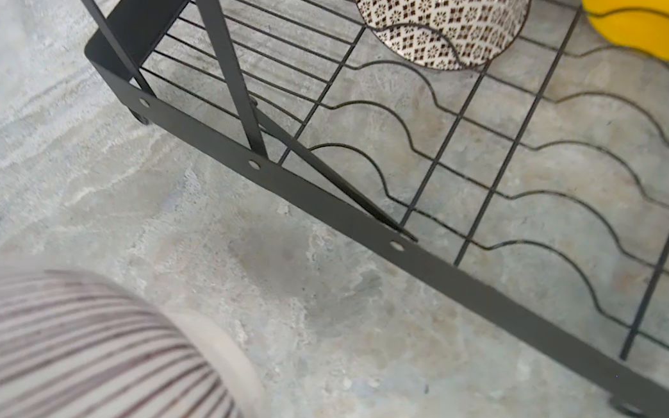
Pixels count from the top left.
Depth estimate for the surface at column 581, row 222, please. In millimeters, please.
297
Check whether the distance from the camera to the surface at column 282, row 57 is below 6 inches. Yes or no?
no
